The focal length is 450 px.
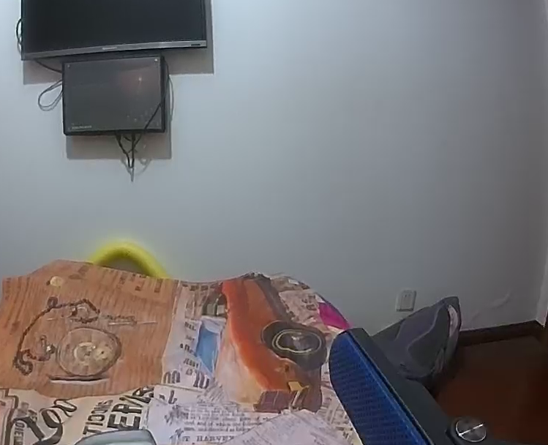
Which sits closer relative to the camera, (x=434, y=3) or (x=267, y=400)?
(x=267, y=400)

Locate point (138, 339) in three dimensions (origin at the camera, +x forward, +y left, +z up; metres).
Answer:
(0.842, 0.258, -0.233)

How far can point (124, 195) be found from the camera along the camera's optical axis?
166.8cm

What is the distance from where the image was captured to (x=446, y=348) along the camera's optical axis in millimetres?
1635

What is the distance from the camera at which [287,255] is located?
5.920 feet

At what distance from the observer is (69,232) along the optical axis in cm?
166.2

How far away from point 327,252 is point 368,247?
0.586 feet

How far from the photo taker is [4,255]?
5.359 ft

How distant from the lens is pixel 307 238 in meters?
1.804

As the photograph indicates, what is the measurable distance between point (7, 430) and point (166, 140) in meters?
1.322

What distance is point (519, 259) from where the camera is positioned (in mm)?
1984

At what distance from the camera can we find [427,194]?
72.53 inches

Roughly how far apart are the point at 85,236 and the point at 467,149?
1648mm

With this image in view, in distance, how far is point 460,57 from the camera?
1.758 m

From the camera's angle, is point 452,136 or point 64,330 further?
point 452,136

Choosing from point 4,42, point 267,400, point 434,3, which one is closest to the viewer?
point 267,400

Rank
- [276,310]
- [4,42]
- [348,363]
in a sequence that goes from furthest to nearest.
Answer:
1. [4,42]
2. [276,310]
3. [348,363]

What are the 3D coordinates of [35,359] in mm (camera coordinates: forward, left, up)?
(746, 439, -269)

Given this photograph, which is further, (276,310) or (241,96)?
(241,96)

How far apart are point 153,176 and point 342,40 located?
92.2 centimetres

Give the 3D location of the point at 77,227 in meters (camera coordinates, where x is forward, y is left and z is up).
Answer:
(1.663, 0.771, -0.021)

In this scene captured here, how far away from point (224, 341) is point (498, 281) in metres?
1.615

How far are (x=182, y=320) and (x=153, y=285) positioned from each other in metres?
0.209
